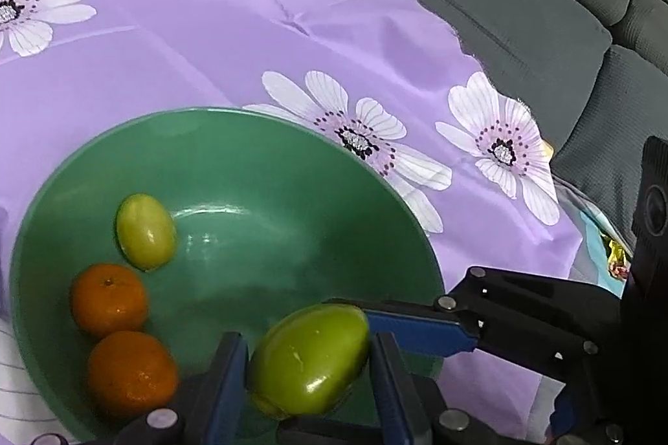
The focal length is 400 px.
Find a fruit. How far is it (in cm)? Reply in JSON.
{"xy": [306, 363], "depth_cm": 10.6}
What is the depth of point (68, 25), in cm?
33.6
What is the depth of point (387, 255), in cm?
23.6
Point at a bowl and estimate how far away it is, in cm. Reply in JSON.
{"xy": [285, 223], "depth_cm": 27.1}
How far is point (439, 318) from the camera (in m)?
0.14
